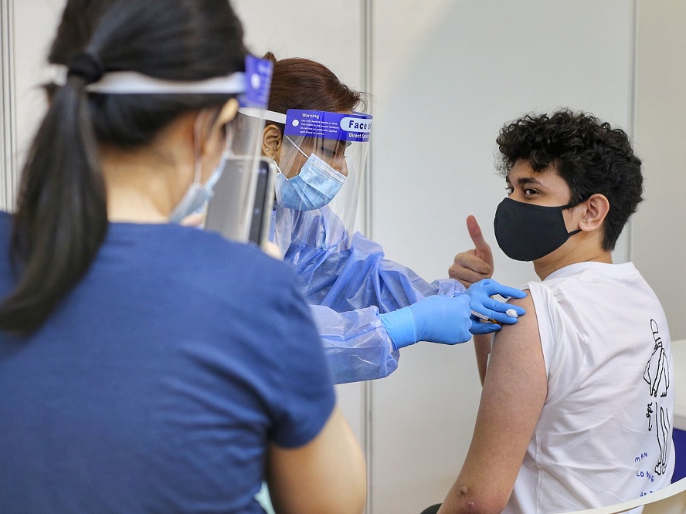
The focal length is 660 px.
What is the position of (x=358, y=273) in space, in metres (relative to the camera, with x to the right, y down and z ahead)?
(0.04, 0.04, 1.79)

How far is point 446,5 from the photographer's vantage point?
8.43 feet

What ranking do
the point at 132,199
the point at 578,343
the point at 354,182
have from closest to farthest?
the point at 132,199
the point at 578,343
the point at 354,182

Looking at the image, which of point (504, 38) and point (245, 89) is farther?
point (504, 38)

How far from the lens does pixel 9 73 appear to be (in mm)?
2010

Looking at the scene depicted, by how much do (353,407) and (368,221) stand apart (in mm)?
721

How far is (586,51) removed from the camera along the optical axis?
2858mm

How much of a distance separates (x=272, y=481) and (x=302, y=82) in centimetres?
110

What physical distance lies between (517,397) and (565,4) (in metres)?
2.03

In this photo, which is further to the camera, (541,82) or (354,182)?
(541,82)

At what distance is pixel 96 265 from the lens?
0.57 metres

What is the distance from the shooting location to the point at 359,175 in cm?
174

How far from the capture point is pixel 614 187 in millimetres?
1608

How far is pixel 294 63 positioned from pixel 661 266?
80.0 inches

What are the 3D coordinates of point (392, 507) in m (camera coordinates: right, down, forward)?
(0.20, 1.00, 2.64)

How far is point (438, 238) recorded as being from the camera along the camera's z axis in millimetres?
2642

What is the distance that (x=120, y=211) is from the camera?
632 mm

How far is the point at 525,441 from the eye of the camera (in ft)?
4.51

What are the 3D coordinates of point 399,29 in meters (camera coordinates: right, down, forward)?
(0.21, -0.85, 2.50)

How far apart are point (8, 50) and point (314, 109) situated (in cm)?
107

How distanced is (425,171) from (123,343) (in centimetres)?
214

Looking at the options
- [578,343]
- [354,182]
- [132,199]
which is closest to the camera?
[132,199]

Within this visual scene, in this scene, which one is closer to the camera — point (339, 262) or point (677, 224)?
point (339, 262)
